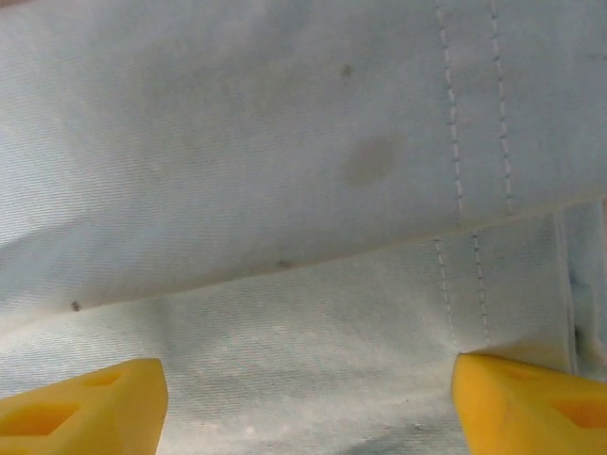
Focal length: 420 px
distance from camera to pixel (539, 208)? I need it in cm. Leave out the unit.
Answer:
7.3
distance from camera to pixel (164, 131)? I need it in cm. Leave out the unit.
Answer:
8.1
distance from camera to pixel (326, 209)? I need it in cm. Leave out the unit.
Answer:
7.9
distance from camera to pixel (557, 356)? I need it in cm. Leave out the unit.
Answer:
8.2
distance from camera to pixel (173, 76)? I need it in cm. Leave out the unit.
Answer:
7.8
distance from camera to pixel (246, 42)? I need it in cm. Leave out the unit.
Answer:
7.3
